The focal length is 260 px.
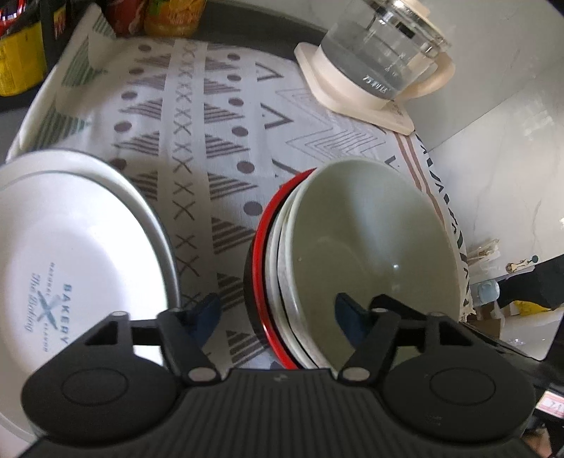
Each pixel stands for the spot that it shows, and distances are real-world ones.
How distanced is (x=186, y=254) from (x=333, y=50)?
1.077 ft

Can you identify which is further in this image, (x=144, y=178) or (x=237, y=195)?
(x=237, y=195)

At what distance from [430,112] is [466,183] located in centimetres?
34.1

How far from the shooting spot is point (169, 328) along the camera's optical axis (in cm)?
8.3

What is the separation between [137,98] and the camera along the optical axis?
22.0cm

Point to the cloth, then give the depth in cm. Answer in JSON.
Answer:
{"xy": [212, 141], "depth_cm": 24.3}

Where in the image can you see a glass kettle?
[381,60]

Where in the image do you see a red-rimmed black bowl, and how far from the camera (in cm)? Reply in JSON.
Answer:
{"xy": [263, 247], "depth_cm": 13.9}

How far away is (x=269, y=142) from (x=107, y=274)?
0.680ft

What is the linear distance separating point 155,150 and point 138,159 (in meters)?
0.02

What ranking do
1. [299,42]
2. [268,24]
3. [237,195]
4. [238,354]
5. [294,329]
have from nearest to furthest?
[294,329] → [238,354] → [237,195] → [268,24] → [299,42]

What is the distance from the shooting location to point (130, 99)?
21.7 centimetres

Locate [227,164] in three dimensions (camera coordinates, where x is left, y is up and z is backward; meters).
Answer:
(0.049, 0.068, -0.242)

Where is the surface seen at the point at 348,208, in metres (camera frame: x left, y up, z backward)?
(-0.054, 0.021, -0.197)

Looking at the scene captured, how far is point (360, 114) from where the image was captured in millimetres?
348

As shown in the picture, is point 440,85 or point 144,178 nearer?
point 144,178

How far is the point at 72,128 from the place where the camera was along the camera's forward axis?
179mm

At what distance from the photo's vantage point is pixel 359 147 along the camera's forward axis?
341 mm

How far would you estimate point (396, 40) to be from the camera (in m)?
0.24

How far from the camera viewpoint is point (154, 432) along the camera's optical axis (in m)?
0.04
